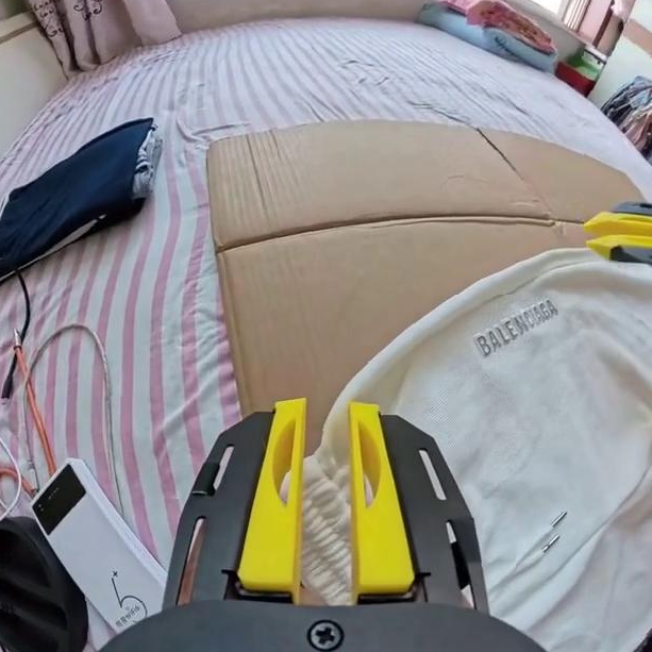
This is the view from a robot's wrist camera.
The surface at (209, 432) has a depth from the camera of 26 centimetres.
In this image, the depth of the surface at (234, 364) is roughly 28 centimetres.
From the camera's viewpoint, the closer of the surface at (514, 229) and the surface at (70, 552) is the surface at (70, 552).
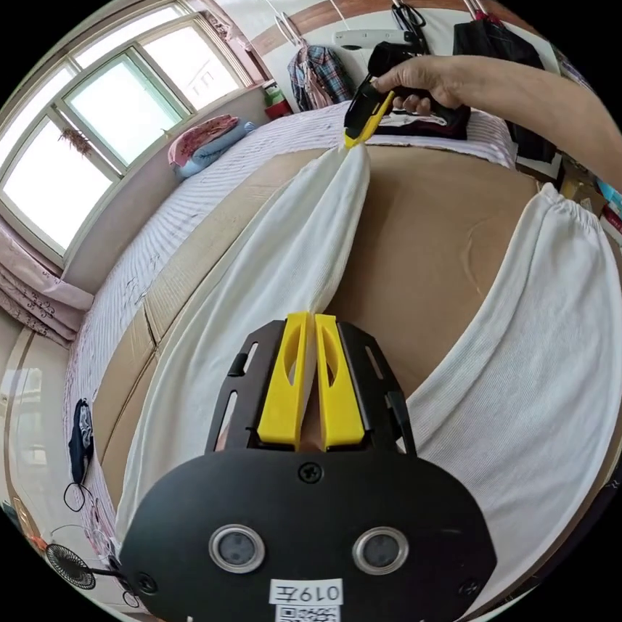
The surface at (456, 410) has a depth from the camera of 15 centimetres.
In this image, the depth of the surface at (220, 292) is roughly 34 centimetres.
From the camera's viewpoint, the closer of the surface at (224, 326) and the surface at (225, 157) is the surface at (224, 326).
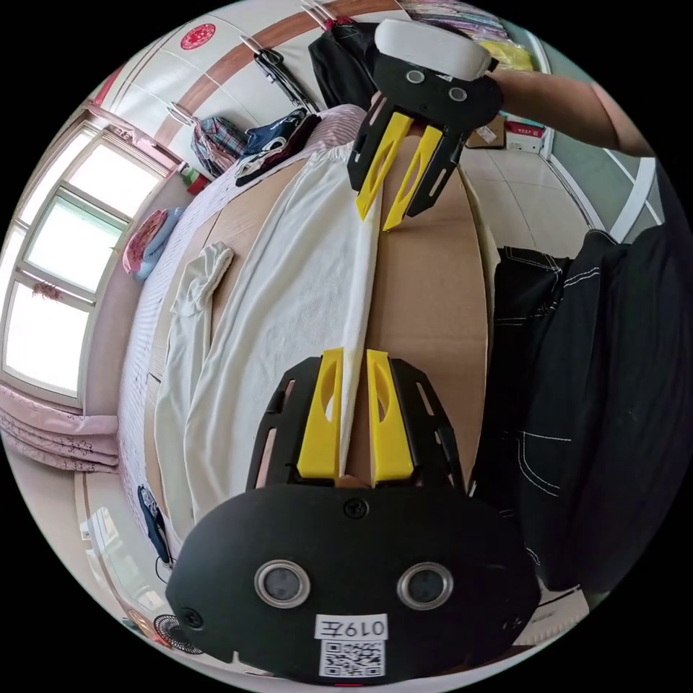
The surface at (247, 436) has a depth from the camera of 26 centimetres.
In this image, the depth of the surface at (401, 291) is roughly 22 centimetres.
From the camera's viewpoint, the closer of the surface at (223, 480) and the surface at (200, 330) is the surface at (223, 480).
